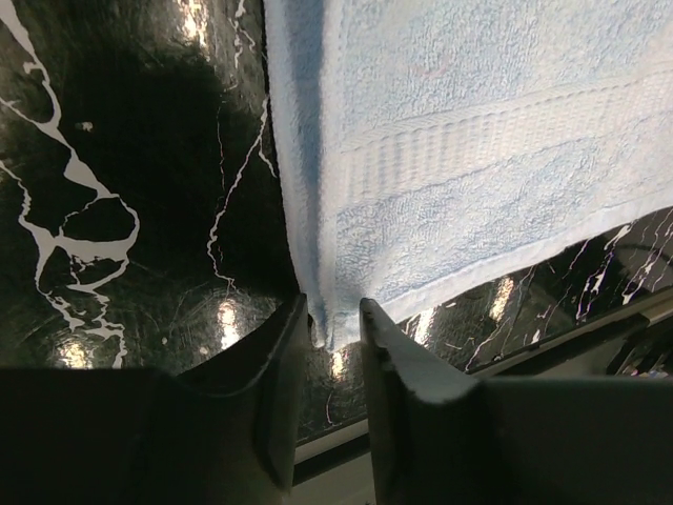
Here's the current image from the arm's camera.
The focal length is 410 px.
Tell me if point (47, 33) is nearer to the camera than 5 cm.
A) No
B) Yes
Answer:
A) No
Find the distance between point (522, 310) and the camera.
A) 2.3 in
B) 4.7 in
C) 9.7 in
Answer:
C) 9.7 in
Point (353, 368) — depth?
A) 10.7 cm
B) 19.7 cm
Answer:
B) 19.7 cm
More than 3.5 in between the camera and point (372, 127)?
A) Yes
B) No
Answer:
A) Yes
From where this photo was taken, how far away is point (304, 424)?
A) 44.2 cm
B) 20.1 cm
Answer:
B) 20.1 cm
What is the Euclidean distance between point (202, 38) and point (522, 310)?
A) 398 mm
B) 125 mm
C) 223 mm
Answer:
C) 223 mm
